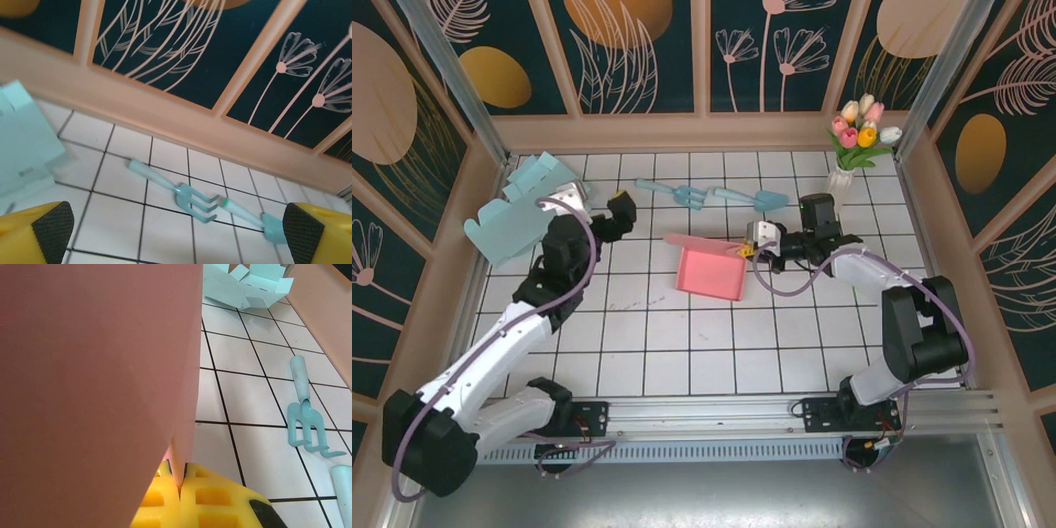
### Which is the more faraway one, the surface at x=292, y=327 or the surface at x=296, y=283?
The surface at x=296, y=283.

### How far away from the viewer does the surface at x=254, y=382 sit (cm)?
36.4 centimeters.

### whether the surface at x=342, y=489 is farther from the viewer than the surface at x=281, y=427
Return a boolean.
False

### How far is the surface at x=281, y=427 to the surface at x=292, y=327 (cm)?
32.0 centimeters.

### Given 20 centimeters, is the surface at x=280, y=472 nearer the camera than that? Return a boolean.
False

